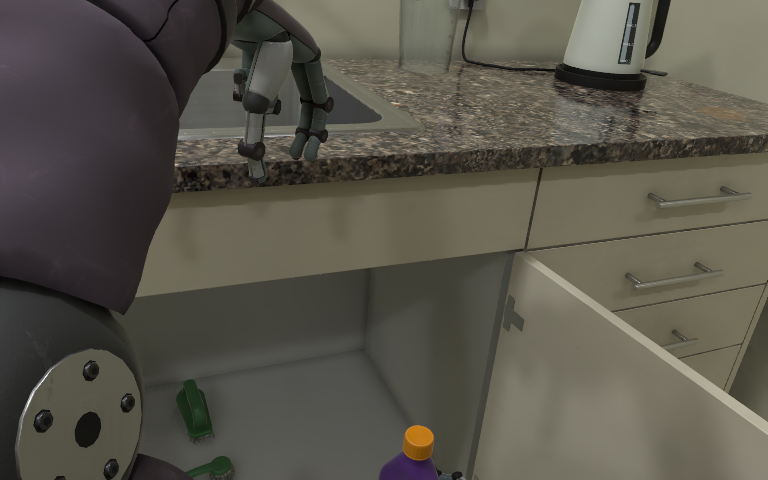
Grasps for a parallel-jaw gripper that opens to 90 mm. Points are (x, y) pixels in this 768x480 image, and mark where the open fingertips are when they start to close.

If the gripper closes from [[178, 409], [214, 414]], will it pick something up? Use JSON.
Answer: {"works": true}

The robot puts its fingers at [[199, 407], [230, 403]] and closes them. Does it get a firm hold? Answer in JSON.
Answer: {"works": false, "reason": "finger_hits_object"}

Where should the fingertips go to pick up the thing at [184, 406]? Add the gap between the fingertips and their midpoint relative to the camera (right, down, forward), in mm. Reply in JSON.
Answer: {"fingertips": [[177, 412], [212, 403]], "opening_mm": 71, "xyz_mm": [-400, 356, 1285]}

